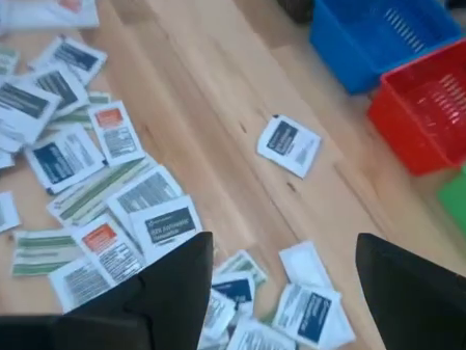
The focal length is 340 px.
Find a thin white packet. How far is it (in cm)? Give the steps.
Position in the image: (289, 143)
Edge pixels: (264, 130), (313, 158)
Apparent size = √((313 - 264)² + (158 - 130)²) = 56 px
Real size ≈ 5.7 cm
Distance = focal length · real size / apparent size = 340 · 5.7 / 56 = 34.6 cm
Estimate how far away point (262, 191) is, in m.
0.31
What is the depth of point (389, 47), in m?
0.42
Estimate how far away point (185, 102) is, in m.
0.33
